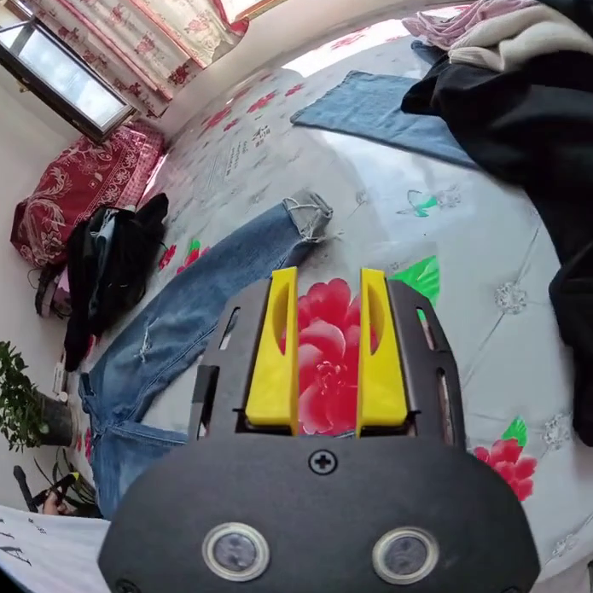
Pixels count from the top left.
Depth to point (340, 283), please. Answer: 293 mm
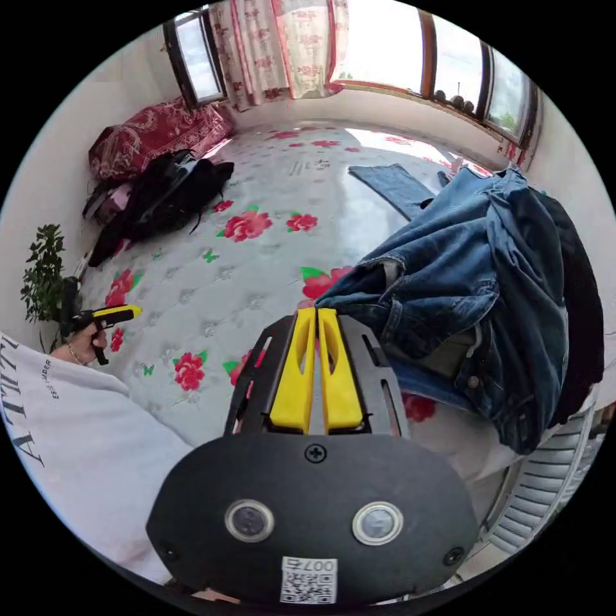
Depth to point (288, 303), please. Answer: 355 mm
